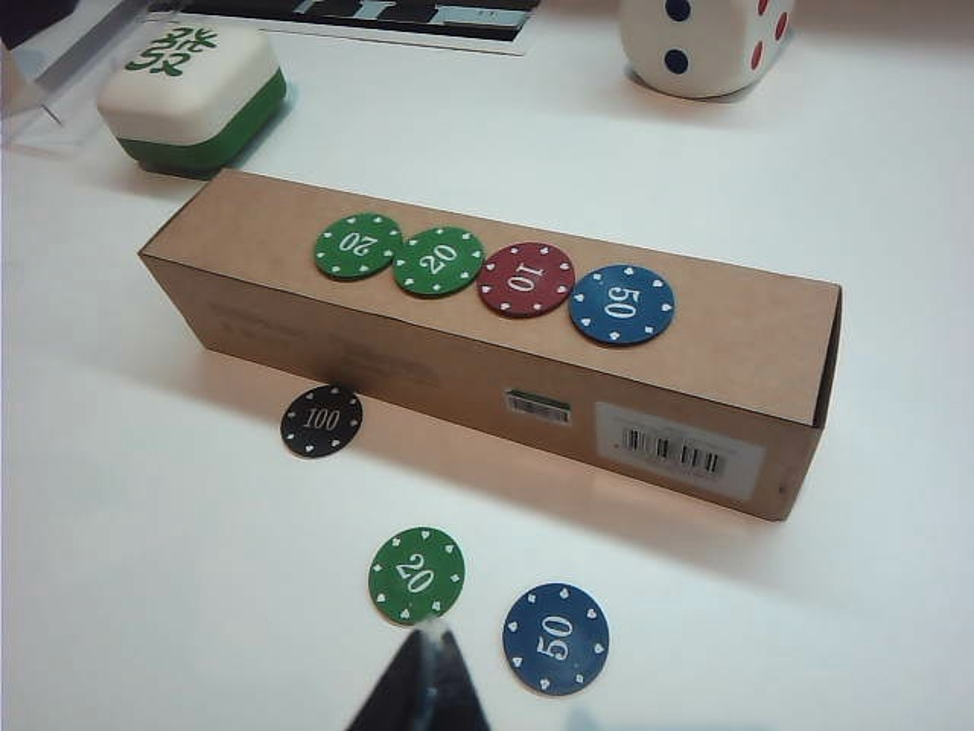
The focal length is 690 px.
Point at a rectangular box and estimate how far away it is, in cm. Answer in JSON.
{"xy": [457, 358], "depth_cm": 27.1}
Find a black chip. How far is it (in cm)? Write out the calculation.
Pixel: (321, 418)
Edge pixels: (291, 451), (352, 390)
Size in pixels = sqrt((352 - 291)^2 + (451 - 390)^2) = 86 px
Physical size ≈ 4.0 cm
Depth = focal length * physical size / size in pixels = 690 * 4.0 / 86 = 32.1 cm
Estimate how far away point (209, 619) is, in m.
0.28
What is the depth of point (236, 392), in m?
0.34
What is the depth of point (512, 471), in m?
0.30
